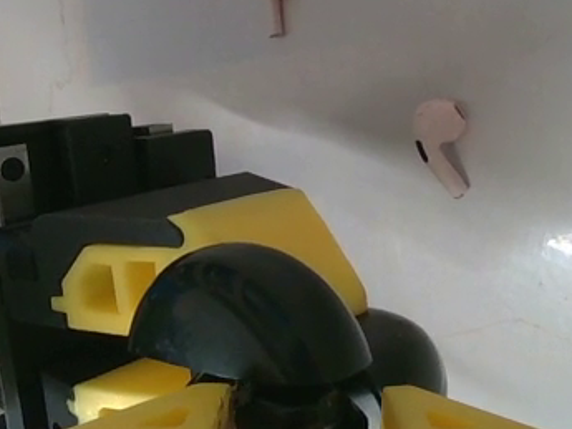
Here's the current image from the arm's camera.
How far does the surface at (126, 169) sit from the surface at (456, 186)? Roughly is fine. ~10 cm.
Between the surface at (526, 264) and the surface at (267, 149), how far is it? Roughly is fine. ~13 cm.
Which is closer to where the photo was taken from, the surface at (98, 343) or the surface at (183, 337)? The surface at (183, 337).
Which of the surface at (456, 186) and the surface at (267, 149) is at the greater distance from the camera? The surface at (267, 149).
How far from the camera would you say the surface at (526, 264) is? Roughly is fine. ~20 cm.
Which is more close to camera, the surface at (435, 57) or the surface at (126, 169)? The surface at (126, 169).
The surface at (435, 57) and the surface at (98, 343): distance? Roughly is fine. ~13 cm.
